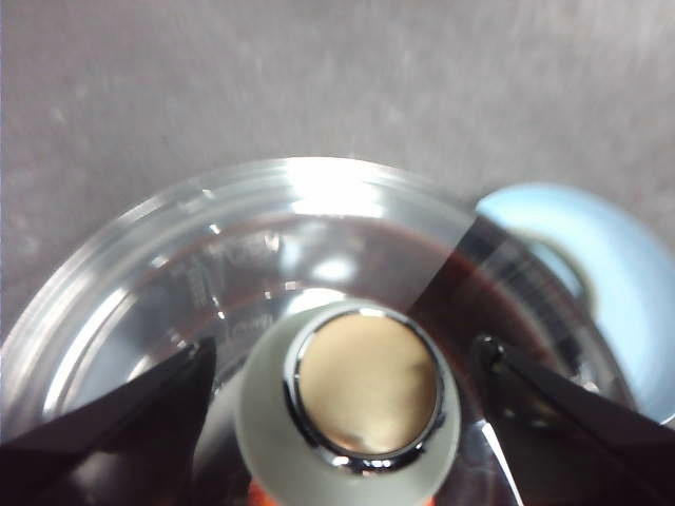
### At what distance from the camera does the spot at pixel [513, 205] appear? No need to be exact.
42 cm

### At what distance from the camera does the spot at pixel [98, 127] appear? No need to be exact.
40 cm

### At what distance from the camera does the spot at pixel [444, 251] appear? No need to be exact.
24 cm

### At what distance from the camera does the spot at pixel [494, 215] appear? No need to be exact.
41 cm

